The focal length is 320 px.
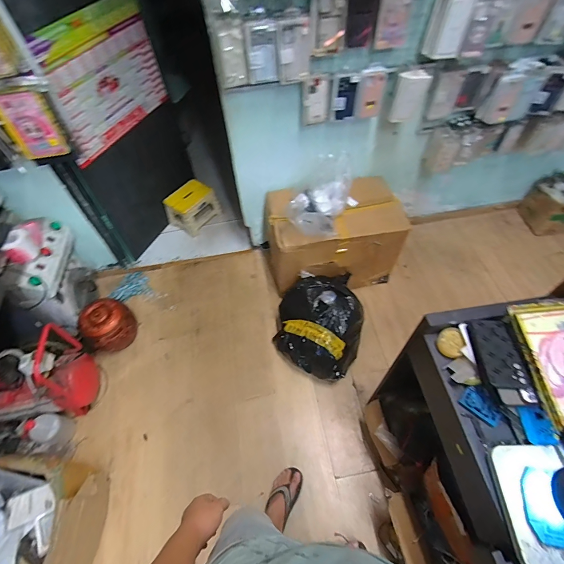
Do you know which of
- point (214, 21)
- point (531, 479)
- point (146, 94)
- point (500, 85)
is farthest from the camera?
point (146, 94)

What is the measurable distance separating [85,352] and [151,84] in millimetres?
1392

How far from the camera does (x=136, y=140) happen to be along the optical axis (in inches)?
67.89

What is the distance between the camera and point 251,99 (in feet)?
4.17

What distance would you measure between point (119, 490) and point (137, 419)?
272 millimetres

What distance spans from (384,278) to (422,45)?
103.7 cm

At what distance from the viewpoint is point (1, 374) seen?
1179 mm

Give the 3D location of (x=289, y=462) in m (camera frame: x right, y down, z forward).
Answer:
(0.030, 0.749, 1.343)

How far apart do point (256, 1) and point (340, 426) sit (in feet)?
5.21

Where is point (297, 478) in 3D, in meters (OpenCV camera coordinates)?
(0.059, 0.754, 1.244)

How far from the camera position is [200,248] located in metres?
2.10

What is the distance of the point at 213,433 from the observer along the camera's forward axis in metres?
1.41

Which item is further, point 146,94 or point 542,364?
point 146,94

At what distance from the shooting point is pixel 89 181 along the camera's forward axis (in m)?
1.56

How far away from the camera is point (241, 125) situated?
53.42 inches

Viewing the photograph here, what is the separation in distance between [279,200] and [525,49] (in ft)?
3.94

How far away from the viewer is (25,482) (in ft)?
3.77

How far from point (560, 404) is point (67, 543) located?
143.2 centimetres

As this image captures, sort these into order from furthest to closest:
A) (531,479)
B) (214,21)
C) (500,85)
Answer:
(500,85), (214,21), (531,479)

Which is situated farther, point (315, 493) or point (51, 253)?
point (51, 253)

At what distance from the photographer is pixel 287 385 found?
150.6 centimetres

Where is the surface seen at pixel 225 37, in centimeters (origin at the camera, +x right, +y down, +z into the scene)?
(-18.2, -78.5, 104.2)

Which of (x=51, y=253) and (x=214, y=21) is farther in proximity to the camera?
(x=51, y=253)
